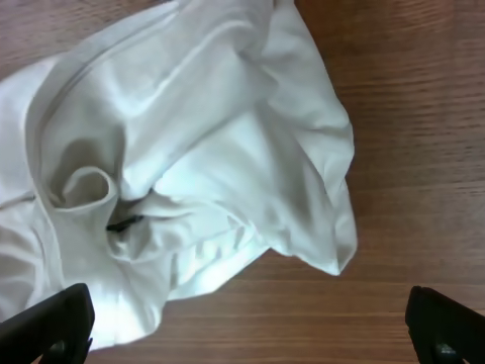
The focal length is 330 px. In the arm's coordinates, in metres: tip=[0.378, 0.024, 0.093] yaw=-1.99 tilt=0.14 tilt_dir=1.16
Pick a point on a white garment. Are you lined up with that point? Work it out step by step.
White garment: pixel (175, 125)
Going straight down, the gripper lands at: (277, 193)
Gap right in the image ≈ -0.053 m
Gap up in the image ≈ 0.028 m
Image right, in the arm's axes = (cos(yaw), sin(yaw)) = (cos(-1.99), sin(-1.99)) = (-0.407, -0.913)
Image up, in the arm's axes = (-sin(yaw), cos(yaw)) = (0.913, -0.407)
Move = gap right × image right + gap up × image up = -0.053 × (-0.407, -0.913) + 0.028 × (0.913, -0.407) = (0.047, 0.037) m
New position = tip + move = (0.378, 0.024) + (0.047, 0.037) = (0.425, 0.061) m
Length of the move = √(0.047² + 0.037²) = 0.060 m
Lined up (within 0.02 m)? 0.060 ≥ 0.02, so no
